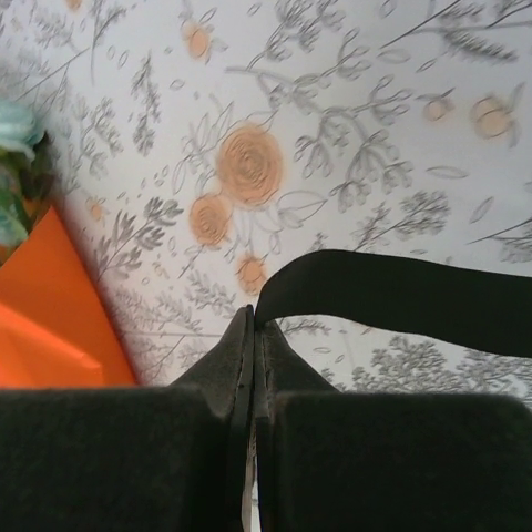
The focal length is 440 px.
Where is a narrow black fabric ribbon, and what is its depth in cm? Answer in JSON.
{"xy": [494, 313], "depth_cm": 16.1}
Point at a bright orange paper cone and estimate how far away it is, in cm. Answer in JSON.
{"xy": [36, 331], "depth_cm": 27.5}
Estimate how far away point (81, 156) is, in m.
0.293
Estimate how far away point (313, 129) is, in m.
0.189
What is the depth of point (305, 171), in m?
0.197
